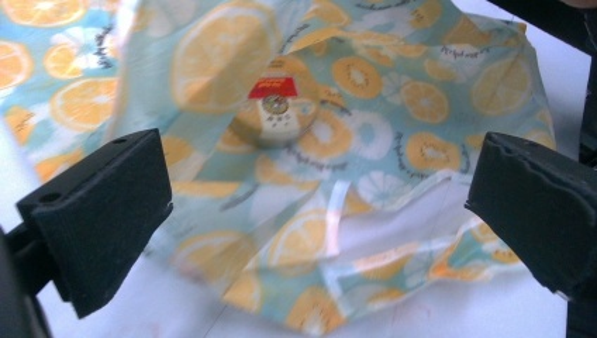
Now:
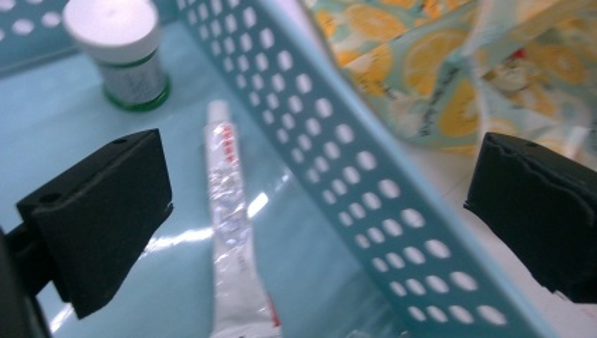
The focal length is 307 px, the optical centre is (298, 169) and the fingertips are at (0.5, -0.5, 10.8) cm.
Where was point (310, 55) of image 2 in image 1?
out of view
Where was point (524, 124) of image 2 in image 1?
[251, 221]
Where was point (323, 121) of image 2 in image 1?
out of view
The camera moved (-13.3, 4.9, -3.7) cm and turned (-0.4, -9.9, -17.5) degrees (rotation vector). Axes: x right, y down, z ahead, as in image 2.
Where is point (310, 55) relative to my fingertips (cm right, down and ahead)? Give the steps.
In image 1: out of view, so can't triangulate
Estimated depth ≈ 12.9 cm
Right of the camera = (x - centre x) * depth / focal length = (310 - 298) * 12.9 / 307 = 0.5 cm
Down from the camera = (y - centre y) * depth / focal length = (55 - 169) * 12.9 / 307 = -4.8 cm
From the fingertips = (right, down, depth) - fingertips = (0.5, -4.8, 12.9) - (0.5, -0.5, 10.8) = (0.0, -4.3, 2.1) cm
Between the fingers? no
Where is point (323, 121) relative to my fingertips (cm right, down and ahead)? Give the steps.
In image 1: out of view, so can't triangulate
Estimated depth ≈ 14.1 cm
Right of the camera = (x - centre x) * depth / focal length = (323 - 298) * 14.1 / 307 = 1.1 cm
Down from the camera = (y - centre y) * depth / focal length = (121 - 169) * 14.1 / 307 = -2.2 cm
From the fingertips = (right, down, depth) - fingertips = (1.1, -2.2, 14.1) - (0.5, -0.5, 10.8) = (0.6, -1.7, 3.3) cm
Between the fingers? no
